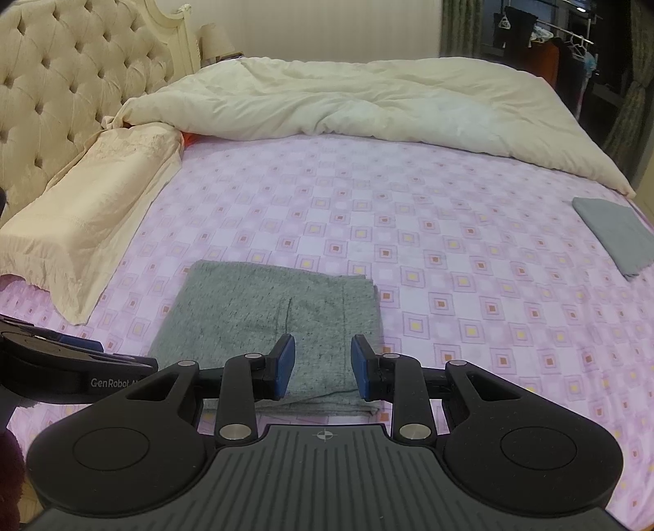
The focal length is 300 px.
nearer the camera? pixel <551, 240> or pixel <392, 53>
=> pixel <551, 240>
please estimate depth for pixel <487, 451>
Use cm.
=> 5
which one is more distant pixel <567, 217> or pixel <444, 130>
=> pixel <444, 130>
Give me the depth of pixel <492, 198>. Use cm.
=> 52
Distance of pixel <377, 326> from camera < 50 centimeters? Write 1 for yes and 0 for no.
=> 1
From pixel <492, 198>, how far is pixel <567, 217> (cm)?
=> 19
